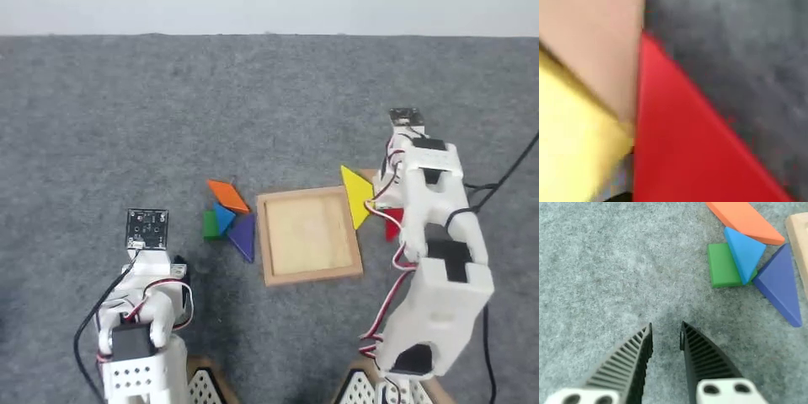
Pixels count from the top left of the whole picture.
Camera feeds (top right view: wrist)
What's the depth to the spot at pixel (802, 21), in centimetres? About 10.9 cm
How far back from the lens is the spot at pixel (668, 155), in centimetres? About 10.6 cm
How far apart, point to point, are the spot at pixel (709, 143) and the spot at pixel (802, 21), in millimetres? About 37 mm
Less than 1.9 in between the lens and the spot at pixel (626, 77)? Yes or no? No
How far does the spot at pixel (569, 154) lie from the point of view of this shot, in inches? About 4.4 in
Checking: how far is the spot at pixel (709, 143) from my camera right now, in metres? About 0.105 m
